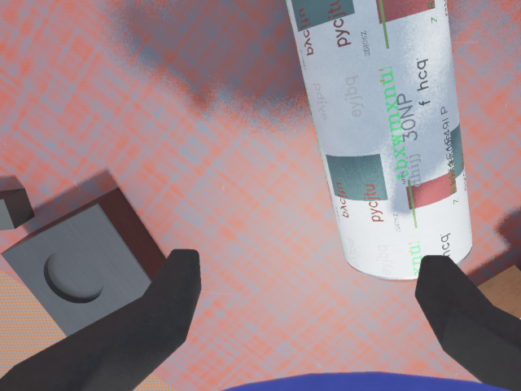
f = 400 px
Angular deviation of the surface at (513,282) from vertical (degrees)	0°
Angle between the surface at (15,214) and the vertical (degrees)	0°
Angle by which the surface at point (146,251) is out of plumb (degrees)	0°
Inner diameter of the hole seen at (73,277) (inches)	1.2in
